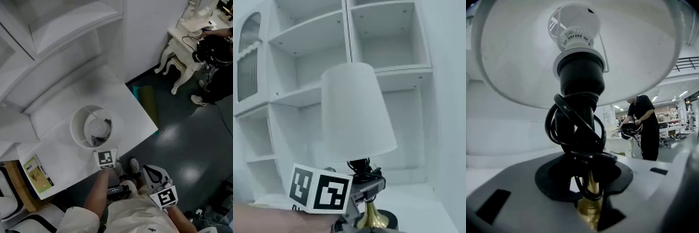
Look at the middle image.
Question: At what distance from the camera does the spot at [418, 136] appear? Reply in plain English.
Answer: The distance between the lens and the spot at [418, 136] is 68.7 centimetres.

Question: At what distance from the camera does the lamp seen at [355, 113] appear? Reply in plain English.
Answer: The distance between the lens and the lamp seen at [355, 113] is 24.8 centimetres.

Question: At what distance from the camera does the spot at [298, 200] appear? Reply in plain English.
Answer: The distance between the lens and the spot at [298, 200] is 18.3 centimetres.

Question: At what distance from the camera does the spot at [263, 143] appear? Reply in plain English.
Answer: The distance between the lens and the spot at [263, 143] is 87.5 centimetres.

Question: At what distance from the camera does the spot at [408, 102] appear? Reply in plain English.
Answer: The distance between the lens and the spot at [408, 102] is 71.7 centimetres.

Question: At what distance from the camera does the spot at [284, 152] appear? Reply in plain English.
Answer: The distance between the lens and the spot at [284, 152] is 68.0 centimetres.

